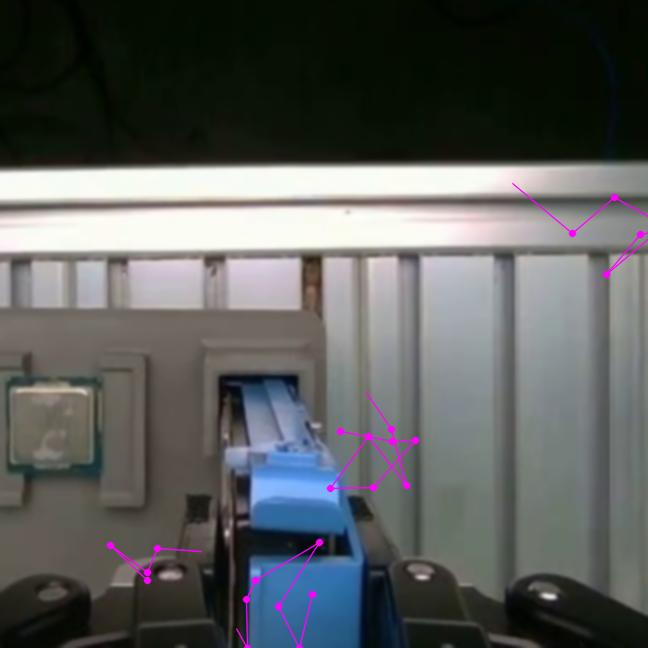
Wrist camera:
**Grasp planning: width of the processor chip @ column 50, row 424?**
approximately 3.6 centimetres

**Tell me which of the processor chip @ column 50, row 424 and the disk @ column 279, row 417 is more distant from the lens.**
the processor chip

